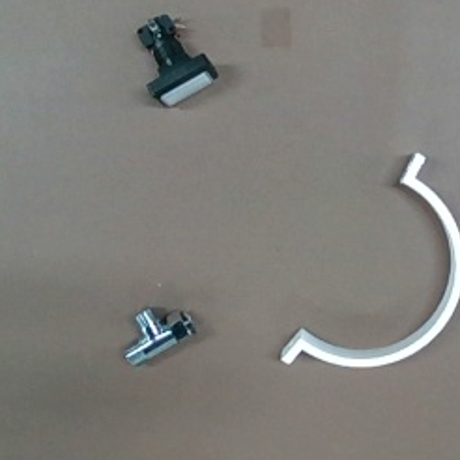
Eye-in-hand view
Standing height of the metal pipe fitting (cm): 1.7
